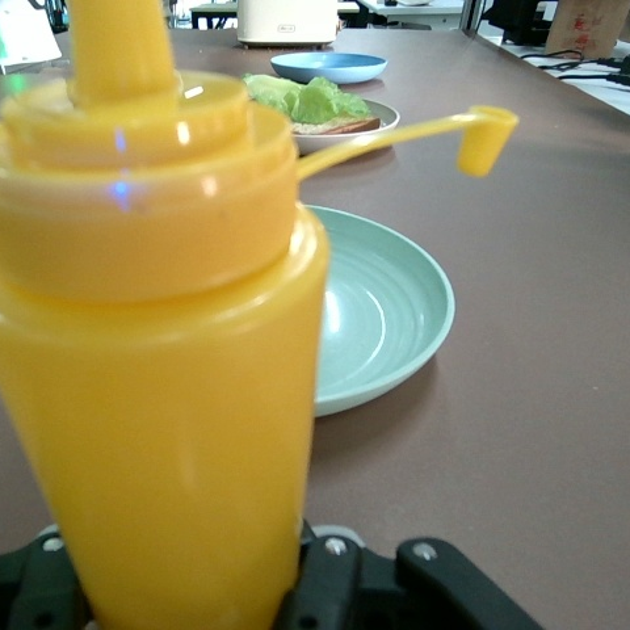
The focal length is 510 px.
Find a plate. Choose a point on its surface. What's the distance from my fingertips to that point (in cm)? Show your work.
Where the fingertips would meet: at (211, 502), depth ~ 16.4 cm
Plate: at (341, 68), depth ~ 80.7 cm
Forward = object depth - fingertip depth = 80.7 - 16.4 = 64.3 cm
Right of the fingertips ~ 16.6 cm
Down from the fingertips ~ -45.7 cm
Distance = sqrt(forward**2 + right**2 + down**2) = sqrt(64.3**2 + 16.6**2 + (-45.7)**2) = 80.6 cm
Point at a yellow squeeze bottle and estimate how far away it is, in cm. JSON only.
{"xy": [141, 281], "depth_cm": 6.0}
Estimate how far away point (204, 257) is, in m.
0.061
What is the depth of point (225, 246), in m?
0.062
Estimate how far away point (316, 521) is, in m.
0.127
